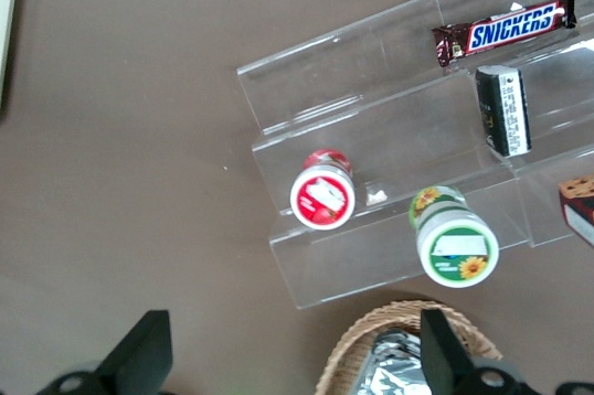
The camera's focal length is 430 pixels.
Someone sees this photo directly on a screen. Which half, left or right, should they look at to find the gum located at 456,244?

Right.

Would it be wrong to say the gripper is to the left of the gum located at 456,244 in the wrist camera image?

No.

